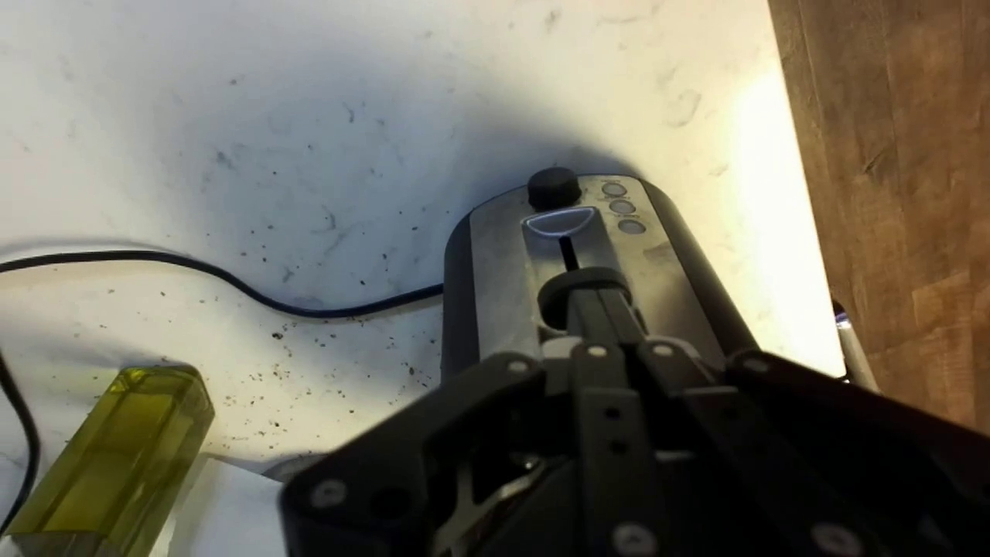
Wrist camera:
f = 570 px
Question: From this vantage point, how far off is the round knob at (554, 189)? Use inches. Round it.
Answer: 12 in

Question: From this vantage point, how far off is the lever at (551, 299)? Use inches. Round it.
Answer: 9 in

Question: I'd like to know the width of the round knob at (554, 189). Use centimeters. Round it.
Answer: 3 cm

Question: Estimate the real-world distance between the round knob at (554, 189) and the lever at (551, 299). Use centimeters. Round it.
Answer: 10 cm

